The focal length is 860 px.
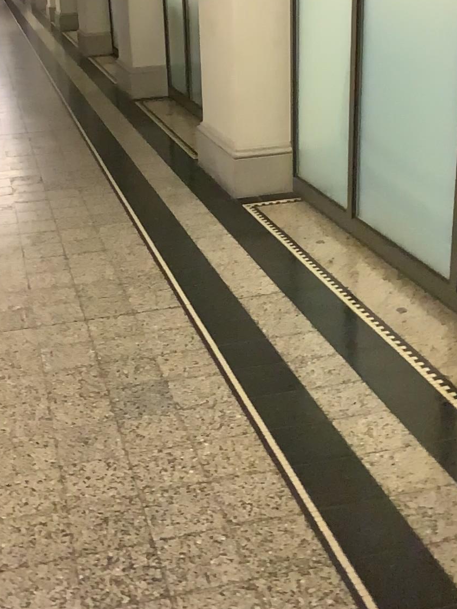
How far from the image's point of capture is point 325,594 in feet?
6.74

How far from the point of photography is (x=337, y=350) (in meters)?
3.17

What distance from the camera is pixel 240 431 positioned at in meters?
2.71

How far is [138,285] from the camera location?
12.4ft

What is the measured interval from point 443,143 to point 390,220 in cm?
70

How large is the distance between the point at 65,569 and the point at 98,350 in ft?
3.89

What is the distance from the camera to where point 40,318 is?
350 cm

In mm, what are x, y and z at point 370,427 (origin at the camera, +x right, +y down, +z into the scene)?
(430, 374, 2699)

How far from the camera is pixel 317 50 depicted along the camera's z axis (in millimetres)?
4662

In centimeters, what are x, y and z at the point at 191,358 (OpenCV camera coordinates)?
(-14, 20, 316)

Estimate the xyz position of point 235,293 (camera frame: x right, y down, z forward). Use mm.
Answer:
(31, -47, 3687)

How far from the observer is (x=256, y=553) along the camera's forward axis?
219cm

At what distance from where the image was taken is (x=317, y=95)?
15.5 ft

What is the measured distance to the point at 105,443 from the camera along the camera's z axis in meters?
2.65
